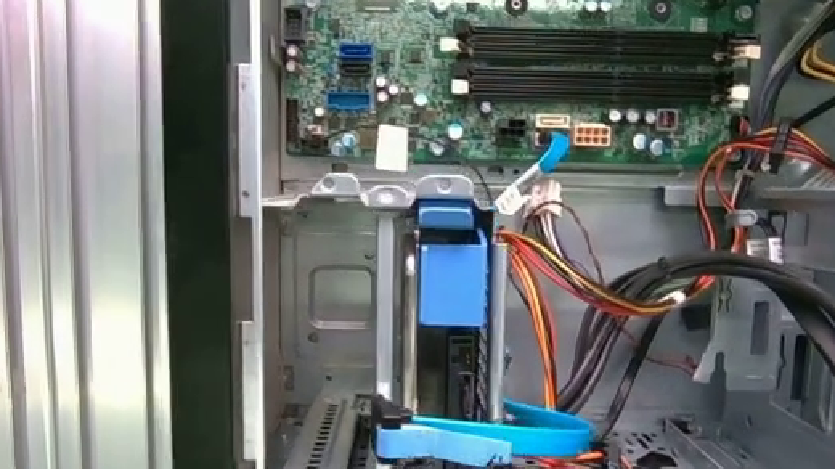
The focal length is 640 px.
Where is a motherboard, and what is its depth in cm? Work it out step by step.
Pixel: (476, 13)
Endpoints: (285, 19), (753, 19)
Size in pixels = 753 - 285 = 468 px
Real size ≈ 25.1 cm
Depth = focal length × real size / size in pixels = 640 × 25.1 / 468 = 34.3 cm
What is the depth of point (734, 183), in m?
0.340
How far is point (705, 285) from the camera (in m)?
0.322
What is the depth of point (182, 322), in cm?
19.1
